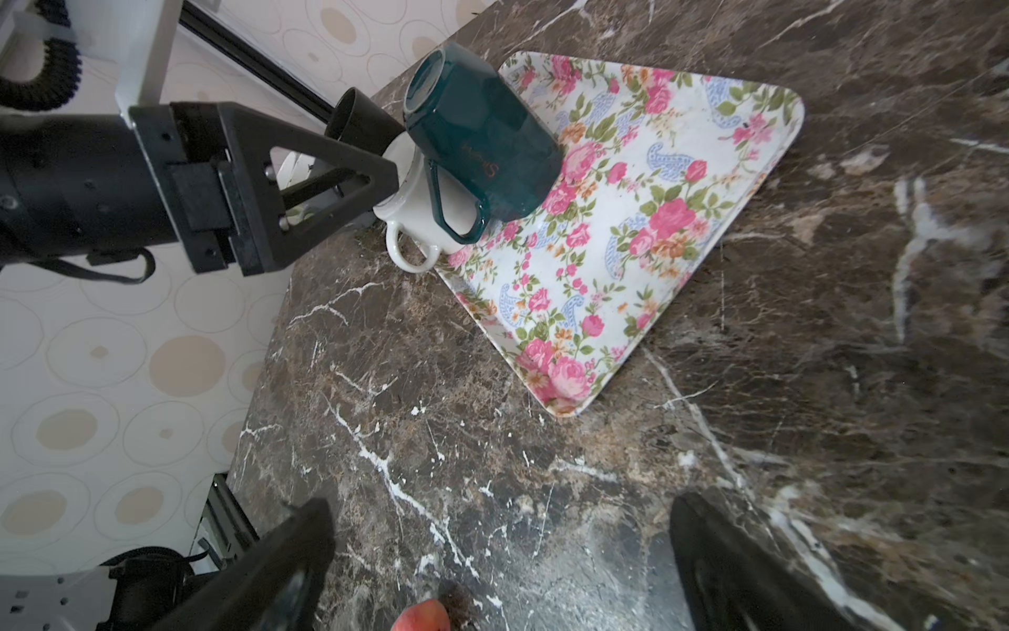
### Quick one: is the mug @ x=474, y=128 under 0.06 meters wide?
Nope

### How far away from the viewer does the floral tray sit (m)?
Around 0.259 meters

